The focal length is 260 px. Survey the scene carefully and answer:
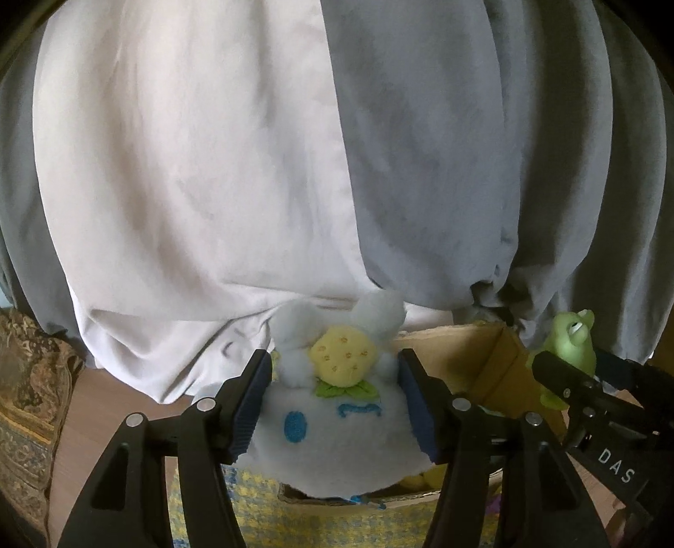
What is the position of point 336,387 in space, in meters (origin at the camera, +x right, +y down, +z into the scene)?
(0.000, 0.043, 0.093)

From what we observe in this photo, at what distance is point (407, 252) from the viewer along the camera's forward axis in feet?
1.126

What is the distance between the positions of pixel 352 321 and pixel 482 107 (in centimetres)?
23.3

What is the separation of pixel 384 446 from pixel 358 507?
3.32 inches

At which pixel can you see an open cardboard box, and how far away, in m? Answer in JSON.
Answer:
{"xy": [473, 360], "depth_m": 0.265}

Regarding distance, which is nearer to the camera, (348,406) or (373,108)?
(348,406)

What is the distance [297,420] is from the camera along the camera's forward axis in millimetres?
86

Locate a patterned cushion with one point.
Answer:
[27,403]

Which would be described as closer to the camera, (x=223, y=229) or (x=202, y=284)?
(x=223, y=229)

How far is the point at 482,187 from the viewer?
0.232 metres

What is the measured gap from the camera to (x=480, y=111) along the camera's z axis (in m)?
0.186

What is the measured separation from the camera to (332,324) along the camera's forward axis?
10.8 centimetres

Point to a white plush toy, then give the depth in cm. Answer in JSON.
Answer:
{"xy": [333, 428], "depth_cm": 8.3}

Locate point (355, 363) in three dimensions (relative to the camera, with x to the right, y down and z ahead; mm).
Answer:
(7, 34, 98)

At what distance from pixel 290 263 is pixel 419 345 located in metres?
0.168

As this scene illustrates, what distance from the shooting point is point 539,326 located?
13.84 inches

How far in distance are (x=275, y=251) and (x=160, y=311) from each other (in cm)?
15.3

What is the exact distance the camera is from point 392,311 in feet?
0.367

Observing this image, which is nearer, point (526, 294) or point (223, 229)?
point (223, 229)

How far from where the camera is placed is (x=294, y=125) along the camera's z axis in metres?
0.254
